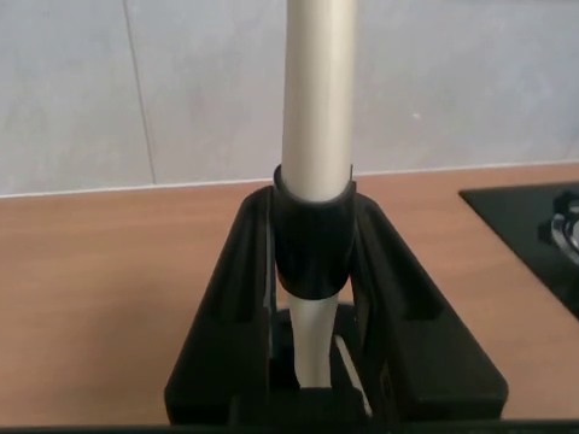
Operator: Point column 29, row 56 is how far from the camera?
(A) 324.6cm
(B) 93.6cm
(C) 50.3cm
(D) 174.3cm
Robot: C
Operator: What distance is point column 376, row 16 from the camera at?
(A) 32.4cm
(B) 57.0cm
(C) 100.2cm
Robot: B
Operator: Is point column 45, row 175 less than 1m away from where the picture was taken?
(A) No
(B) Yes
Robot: B
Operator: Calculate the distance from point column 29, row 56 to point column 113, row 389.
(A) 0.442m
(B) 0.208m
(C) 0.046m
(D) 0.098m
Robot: A
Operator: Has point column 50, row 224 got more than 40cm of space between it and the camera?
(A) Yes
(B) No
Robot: A
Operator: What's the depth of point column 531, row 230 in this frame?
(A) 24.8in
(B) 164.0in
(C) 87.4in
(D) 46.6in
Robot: A
